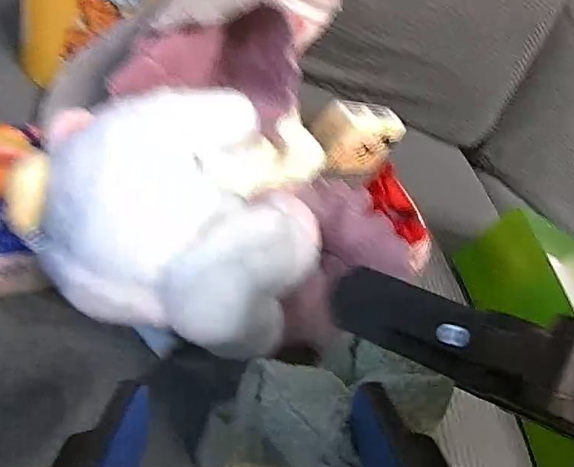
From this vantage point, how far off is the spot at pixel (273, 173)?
23.2 cm or so.
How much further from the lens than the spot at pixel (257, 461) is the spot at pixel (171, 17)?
That's about 4.6 cm.
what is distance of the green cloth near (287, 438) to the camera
Around 12.8 cm.
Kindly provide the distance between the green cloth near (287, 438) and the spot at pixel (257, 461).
It's about 1.7 cm.
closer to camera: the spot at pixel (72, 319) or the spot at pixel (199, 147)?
The spot at pixel (199, 147) is the nearer one.
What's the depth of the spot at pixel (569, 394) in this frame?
The depth is 7.2 cm.
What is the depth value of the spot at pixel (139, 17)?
21.5 cm from the camera.
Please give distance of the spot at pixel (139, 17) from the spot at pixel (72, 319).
About 15.5 cm, straight-line.
